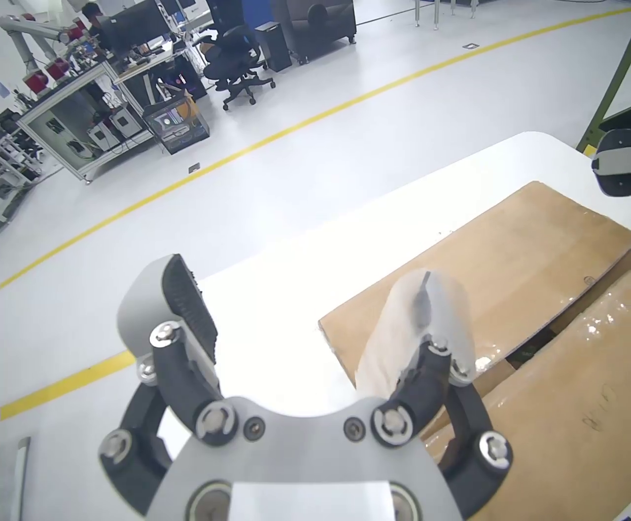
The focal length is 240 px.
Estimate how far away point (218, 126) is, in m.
2.61
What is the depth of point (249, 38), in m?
2.51
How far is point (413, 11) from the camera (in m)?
3.25
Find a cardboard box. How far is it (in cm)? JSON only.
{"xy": [517, 277], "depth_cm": 20.5}
